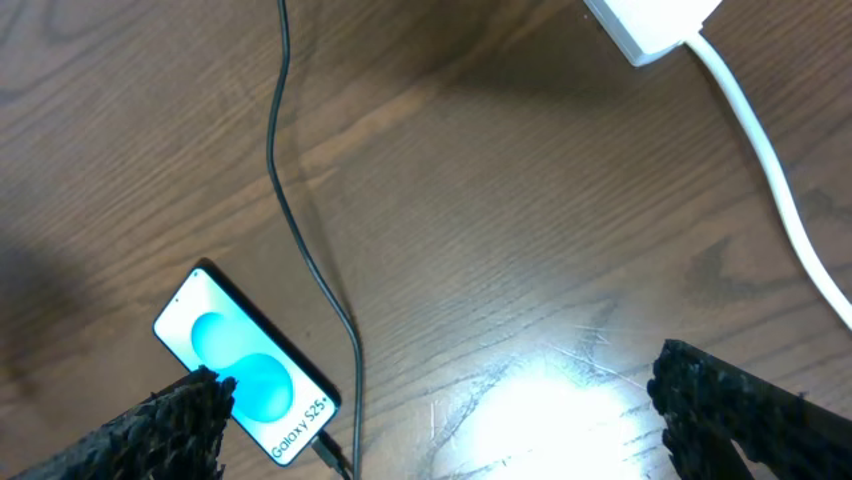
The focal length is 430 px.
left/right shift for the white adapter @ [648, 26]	Right: 0.129 m
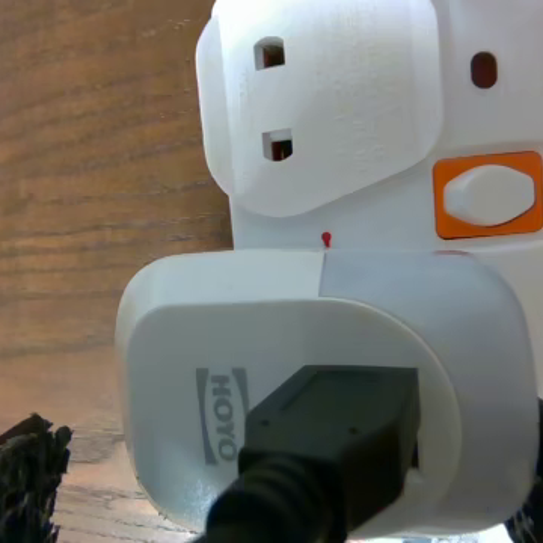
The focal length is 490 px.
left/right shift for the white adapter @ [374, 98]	Right: 0.023 m
